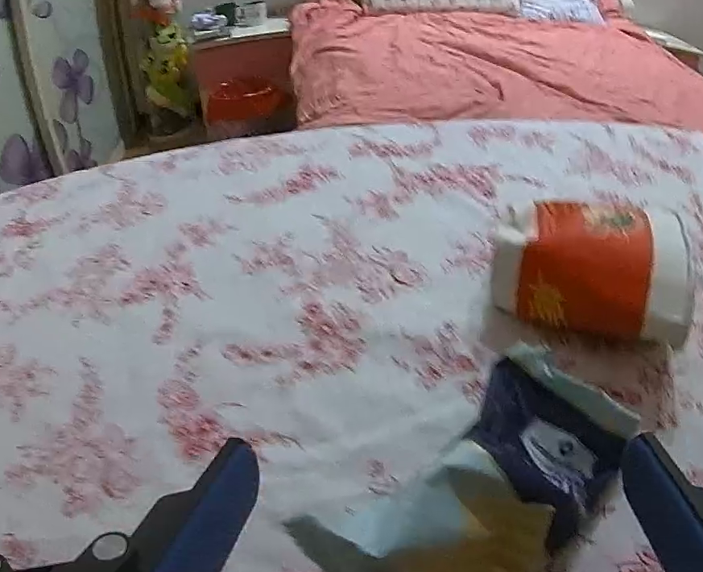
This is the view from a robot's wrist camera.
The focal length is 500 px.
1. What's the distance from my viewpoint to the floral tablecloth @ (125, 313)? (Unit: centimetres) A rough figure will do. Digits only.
22
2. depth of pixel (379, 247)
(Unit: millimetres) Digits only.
241
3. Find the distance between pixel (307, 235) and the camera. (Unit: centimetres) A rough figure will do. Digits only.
25
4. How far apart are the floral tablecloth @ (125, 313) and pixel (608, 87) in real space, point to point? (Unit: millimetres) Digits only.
1405
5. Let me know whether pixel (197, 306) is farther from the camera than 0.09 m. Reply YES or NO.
YES
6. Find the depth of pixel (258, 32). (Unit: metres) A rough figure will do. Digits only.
1.70
